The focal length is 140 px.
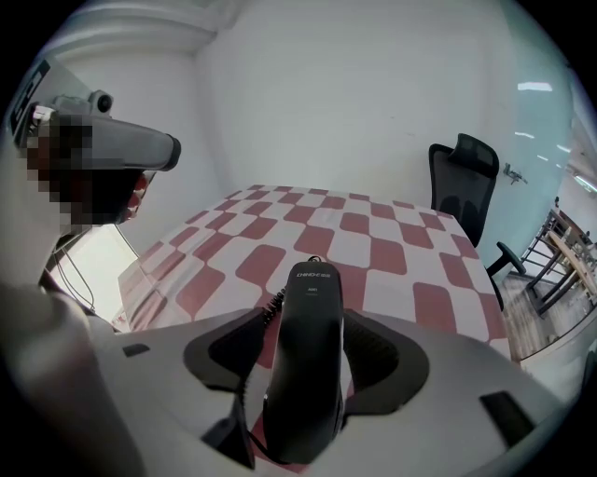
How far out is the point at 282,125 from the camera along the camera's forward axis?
2.683 feet

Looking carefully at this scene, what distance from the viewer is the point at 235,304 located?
0.177 metres

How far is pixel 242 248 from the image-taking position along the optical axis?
26.8 cm

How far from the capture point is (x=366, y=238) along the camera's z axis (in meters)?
0.263

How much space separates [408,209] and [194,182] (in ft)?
5.117

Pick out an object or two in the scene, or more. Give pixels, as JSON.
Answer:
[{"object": "slim black plastic desk telephone", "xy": [303, 392]}]

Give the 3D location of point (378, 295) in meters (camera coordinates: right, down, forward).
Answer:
(0.107, 0.078, 0.171)

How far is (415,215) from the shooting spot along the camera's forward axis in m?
0.321

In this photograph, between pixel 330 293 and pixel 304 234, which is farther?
pixel 304 234

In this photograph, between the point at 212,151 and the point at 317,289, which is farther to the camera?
the point at 212,151

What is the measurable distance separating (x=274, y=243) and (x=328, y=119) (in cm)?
89.6

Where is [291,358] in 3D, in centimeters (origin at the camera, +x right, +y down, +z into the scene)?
(-0.6, 8.3, 8.1)

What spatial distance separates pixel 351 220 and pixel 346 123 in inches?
30.42

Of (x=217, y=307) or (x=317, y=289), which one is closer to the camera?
(x=317, y=289)

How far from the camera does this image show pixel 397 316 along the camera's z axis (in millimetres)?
145

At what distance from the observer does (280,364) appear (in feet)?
0.256

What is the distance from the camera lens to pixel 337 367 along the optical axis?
0.076 metres

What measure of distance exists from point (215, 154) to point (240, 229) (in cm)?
134.2
